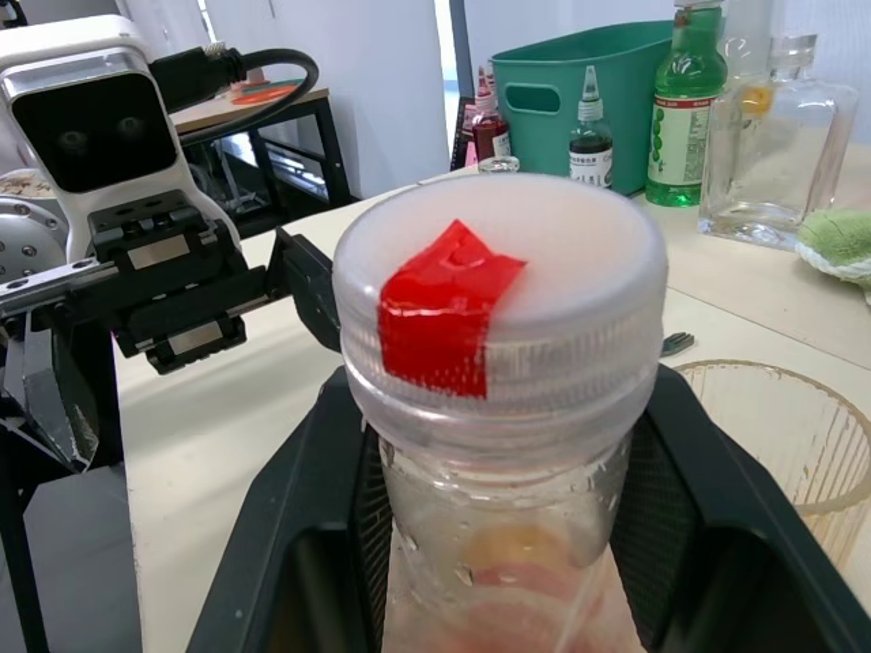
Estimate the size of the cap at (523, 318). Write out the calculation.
Physical size: about 3.6 cm
Endpoints: (340, 318), (660, 318)
Apparent size = 660 - 340 = 320 px
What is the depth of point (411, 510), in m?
0.071
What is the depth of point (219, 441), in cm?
32.8
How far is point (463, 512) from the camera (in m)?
0.066
